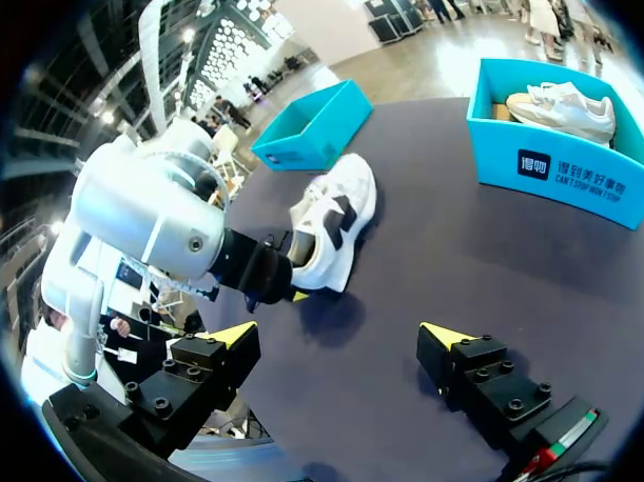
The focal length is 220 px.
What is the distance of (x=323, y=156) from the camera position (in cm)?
58.8

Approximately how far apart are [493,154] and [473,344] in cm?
32.3

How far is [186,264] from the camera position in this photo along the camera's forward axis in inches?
7.99

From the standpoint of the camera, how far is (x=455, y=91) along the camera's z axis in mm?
1601

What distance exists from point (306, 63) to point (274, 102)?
2.243 meters

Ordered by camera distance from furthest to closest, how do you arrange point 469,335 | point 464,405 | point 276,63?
point 276,63 > point 469,335 > point 464,405

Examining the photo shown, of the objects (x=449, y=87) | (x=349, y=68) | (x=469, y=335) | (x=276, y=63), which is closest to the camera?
(x=469, y=335)

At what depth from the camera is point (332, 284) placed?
388 millimetres

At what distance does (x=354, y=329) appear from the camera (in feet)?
1.155

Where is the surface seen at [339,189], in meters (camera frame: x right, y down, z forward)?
(0.030, -0.088, 0.374)

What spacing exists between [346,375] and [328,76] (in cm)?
545.1

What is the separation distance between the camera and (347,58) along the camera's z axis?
4.211m

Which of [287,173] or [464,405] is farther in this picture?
[287,173]

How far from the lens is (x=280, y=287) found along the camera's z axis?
0.252m

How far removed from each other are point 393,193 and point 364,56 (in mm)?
5505

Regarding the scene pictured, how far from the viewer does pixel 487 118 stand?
0.989ft

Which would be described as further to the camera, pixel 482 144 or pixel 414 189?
pixel 414 189

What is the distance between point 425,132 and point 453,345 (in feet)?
1.790

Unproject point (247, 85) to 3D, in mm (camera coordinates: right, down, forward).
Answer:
(-2505, -4974, 5560)

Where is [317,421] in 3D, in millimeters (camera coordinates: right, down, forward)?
(-15, 319, 297)

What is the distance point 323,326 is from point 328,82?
479.9 cm

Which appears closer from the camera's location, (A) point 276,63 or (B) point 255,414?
(B) point 255,414

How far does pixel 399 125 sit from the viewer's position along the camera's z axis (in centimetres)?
53.4
